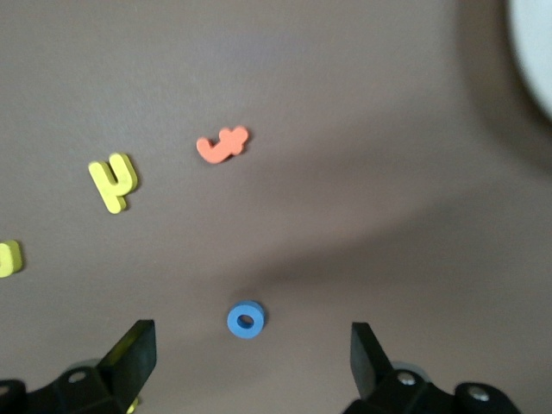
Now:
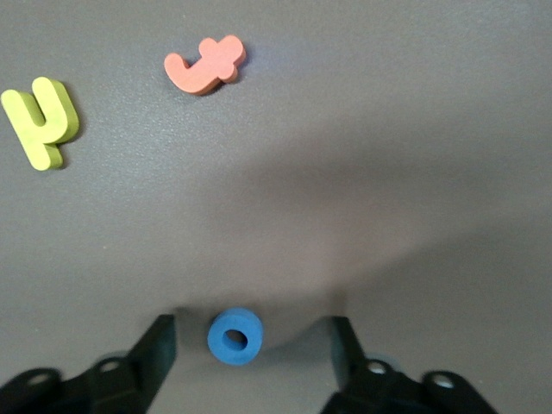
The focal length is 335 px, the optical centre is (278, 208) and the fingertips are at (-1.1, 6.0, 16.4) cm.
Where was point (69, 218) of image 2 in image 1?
[130, 243]
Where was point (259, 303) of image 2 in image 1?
[262, 297]
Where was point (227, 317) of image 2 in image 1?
[240, 307]
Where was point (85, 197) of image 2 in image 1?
[141, 229]
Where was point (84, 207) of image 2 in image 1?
[140, 235]
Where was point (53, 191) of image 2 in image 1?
[120, 225]
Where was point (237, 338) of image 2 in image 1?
[247, 320]
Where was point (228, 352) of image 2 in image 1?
[240, 329]
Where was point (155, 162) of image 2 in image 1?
[188, 204]
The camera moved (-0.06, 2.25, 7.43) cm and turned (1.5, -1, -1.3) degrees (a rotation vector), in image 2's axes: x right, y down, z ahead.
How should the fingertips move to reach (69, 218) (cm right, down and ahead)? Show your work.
In image 1: (130, 243)
Lens distortion: small
Corrected for the turn = (130, 243) rotated by (-1.5, 1, 1.3) degrees = (136, 248)
Parallax in x = 136 − 69 = 67 px
Pixels from centre = 136 − 278 = -142 px
Depth = (focal length × move right − pixels from centre × move ahead) ÷ parallax = (335 × (-0.06) − (-142) × 7.43) ÷ 67 = (-20.1 − (-1055.06)) ÷ 67 = 1034.96 ÷ 67 = 15.4 cm
Right of the camera = (x − centre x) × depth ÷ focal length = (69 − 278) × 15.4 ÷ 335 = -9.6 cm
Down from the camera = (y − centre y) × depth ÷ focal length = (218 − 208) × 15.4 ÷ 335 = 0.5 cm
From the fingertips = (right, down, depth) − fingertips = (-9.6, 0.5, 15.4) − (-1.1, 6.0, 16.4) = (-8.5, -5.5, -1.0) cm
Would closing now pinch that exact spot? no
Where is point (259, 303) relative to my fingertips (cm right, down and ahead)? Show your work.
In image 1: (262, 297)
Lens distortion: small
Corrected for the turn = (262, 297) rotated by (-1.5, 1, 1.3) degrees = (266, 306)
Parallax in x = 266 − 259 = 7 px, too small to triangulate
Estimated depth ≈ 15.3 cm
Right of the camera = (x − centre x) × depth ÷ focal length = (259 − 278) × 15.3 ÷ 335 = -0.9 cm
Down from the camera = (y − centre y) × depth ÷ focal length = (303 − 208) × 15.3 ÷ 335 = 4.3 cm
From the fingertips = (right, down, depth) − fingertips = (-0.9, 4.3, 15.3) − (-1.1, 6.0, 16.4) = (0.2, -1.7, -1.1) cm
Would closing now pinch that exact spot? maybe
